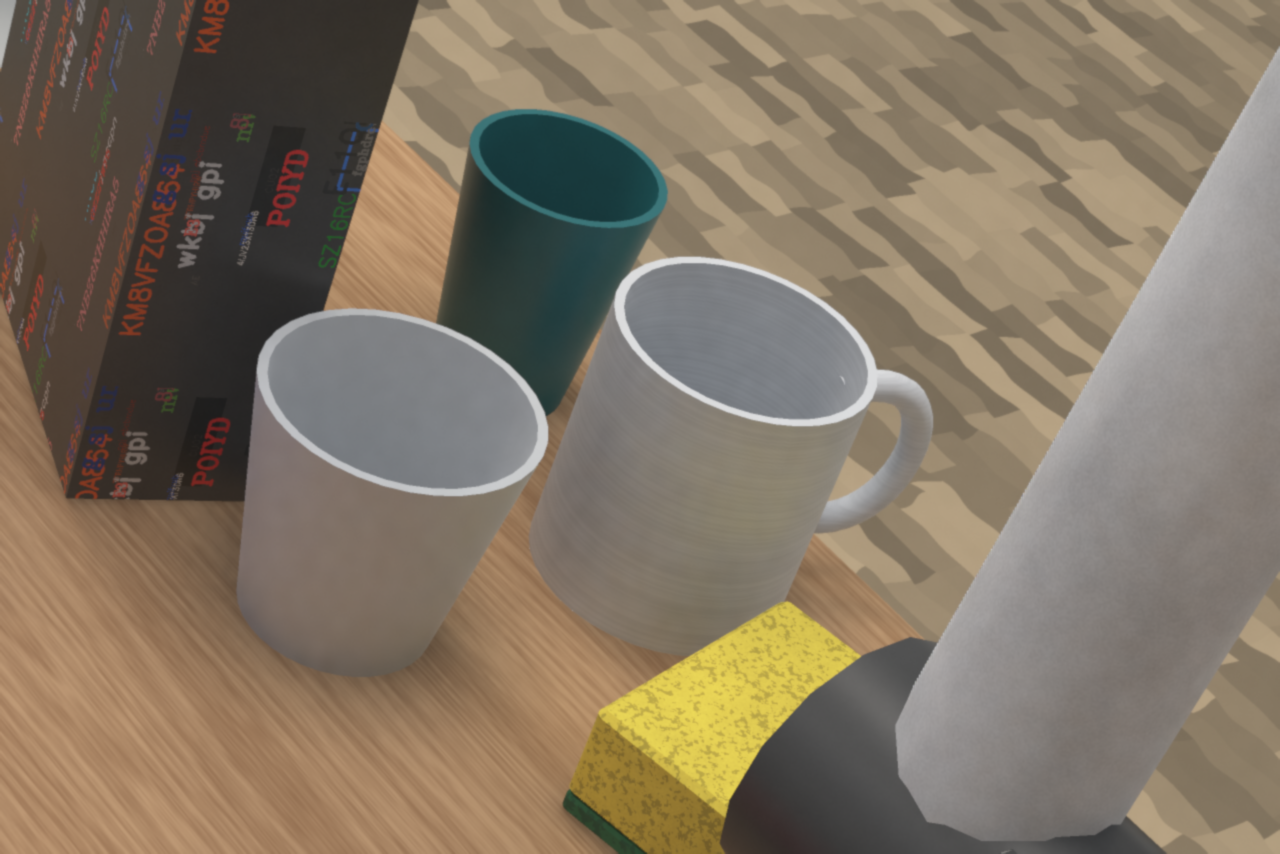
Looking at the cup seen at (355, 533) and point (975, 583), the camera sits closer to point (975, 583).
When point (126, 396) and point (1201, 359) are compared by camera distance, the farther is point (126, 396).
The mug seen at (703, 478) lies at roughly 36.8 inches from the camera.
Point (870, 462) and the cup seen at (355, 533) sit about 78.0 inches from each other.
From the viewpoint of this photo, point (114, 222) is 35.7 inches away.
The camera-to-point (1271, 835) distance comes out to 101.7 inches.
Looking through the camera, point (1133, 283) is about 127.8 inches away.
